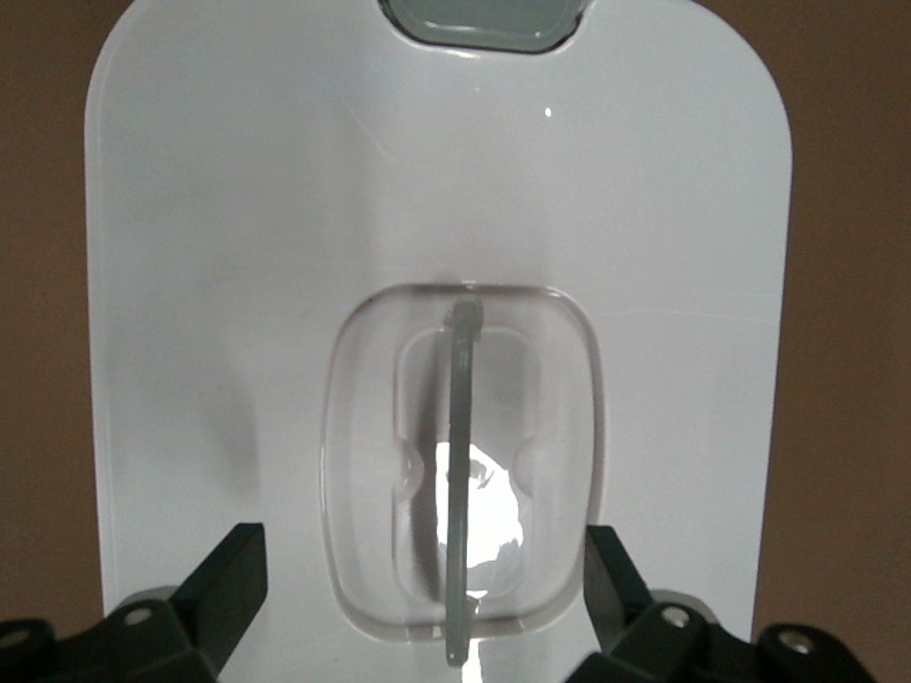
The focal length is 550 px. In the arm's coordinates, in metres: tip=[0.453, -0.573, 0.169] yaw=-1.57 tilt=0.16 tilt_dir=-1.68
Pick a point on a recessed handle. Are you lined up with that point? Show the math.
Recessed handle: at (464, 485)
Where the gripper would land: (418, 526)
Offset right in the picture ~ 0.016 m
Offset up in the picture ~ 0.013 m
Picture right, in the arm's axes = (cos(yaw), sin(yaw)) = (cos(-1.57), sin(-1.57)) = (0.001, -1.000)
Picture up, in the arm's axes = (-sin(yaw), cos(yaw)) = (1.000, 0.001)
Move = offset right * picture right + offset up * picture up = 0.016 * (0.001, -1.000) + 0.013 * (1.000, 0.001) = (0.013, -0.016) m
New position = tip + move = (0.453, -0.573) + (0.013, -0.016) = (0.466, -0.589) m
Distance to move = sqrt(0.013**2 + (-0.016)**2) = 0.021 m
Lined up (within 0.02 m)? 0.021 >= 0.02, so no
